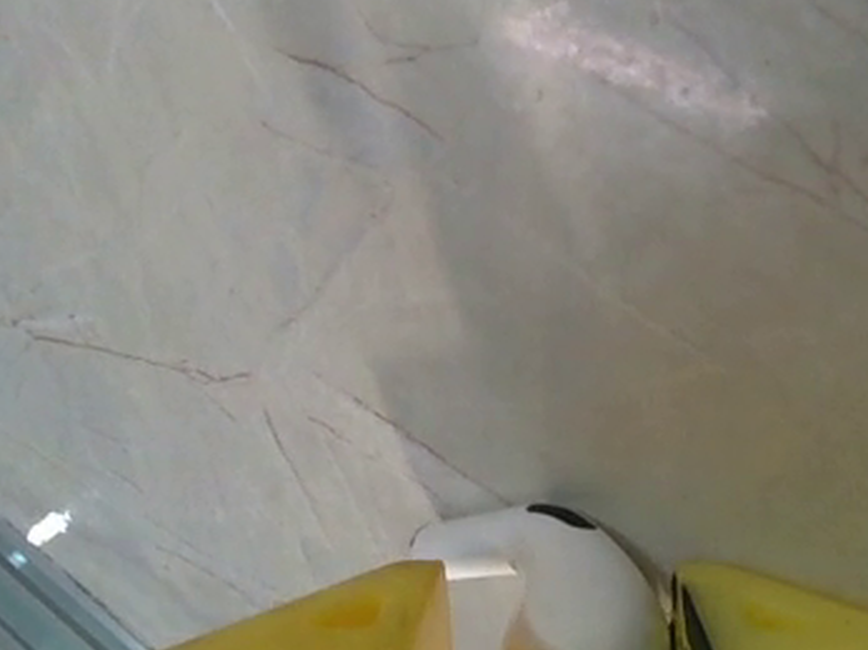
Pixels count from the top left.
Operator: how far away is the white earbud at (576, 611) from the camera in this shot
A rough figure will do. Reply in plain English.
Robot: I'd estimate 91 millimetres.
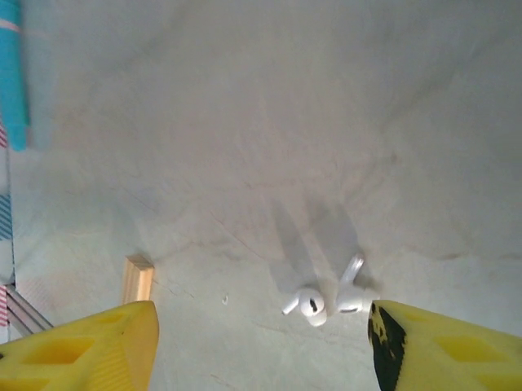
Operator: how far away is the block at (137, 279) from the camera in this shot
A rough figure will do. Reply in plain English.
Robot: I'd estimate 296 millimetres.
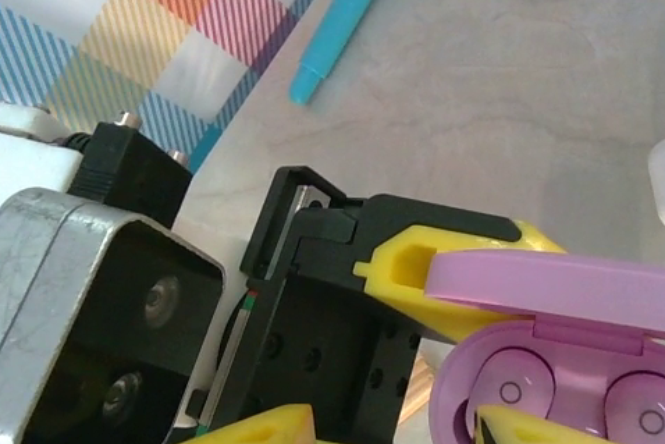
Operator: how far away is the open purple charging case at (573, 368) from the camera in this shot
A rough figure will do. Reply in plain English.
Robot: I'd estimate 107 millimetres.
